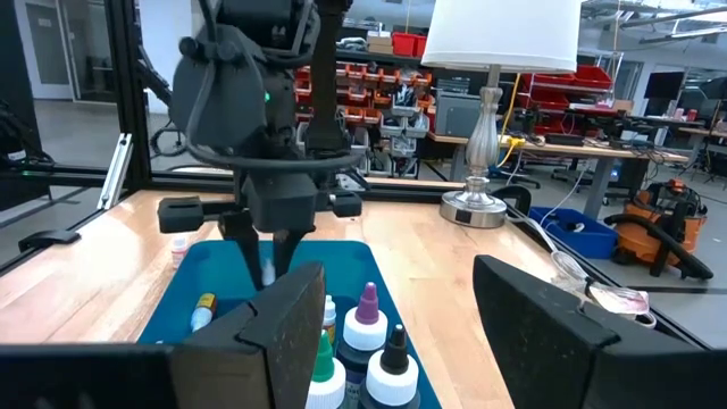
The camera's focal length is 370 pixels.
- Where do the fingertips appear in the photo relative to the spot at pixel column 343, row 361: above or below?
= above
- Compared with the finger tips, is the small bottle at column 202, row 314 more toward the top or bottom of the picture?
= bottom
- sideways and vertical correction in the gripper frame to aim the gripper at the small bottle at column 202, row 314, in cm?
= 16.5 to the left and 16.4 down
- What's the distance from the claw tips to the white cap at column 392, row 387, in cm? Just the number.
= 11.0
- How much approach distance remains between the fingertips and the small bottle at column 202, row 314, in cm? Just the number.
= 19.5
